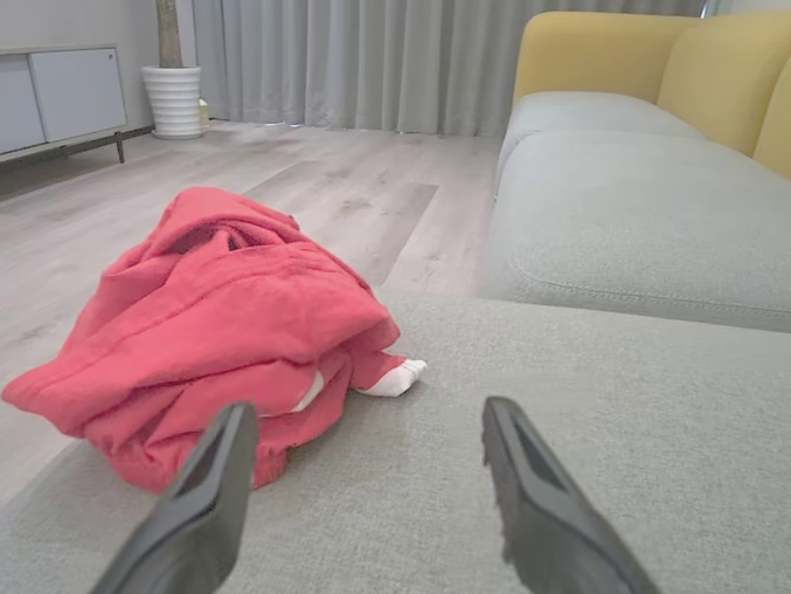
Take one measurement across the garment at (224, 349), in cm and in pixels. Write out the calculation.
Actual size ~ 15.6 cm
Edge pixels: (118, 473), (316, 244)
Size in the image = sqrt((316 - 118)**2 + (473 - 244)**2) = 303 px
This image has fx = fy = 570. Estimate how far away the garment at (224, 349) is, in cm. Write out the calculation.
Depth = focal length * actual size / size in the image = 570 * 15.6 / 303 = 29.3 cm
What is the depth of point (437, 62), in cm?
347.9
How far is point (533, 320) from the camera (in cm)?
46.4
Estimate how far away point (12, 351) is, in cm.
113.4
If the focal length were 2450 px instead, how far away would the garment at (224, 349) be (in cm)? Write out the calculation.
Depth = focal length * actual size / size in the image = 2450 * 15.6 / 303 = 126.1 cm
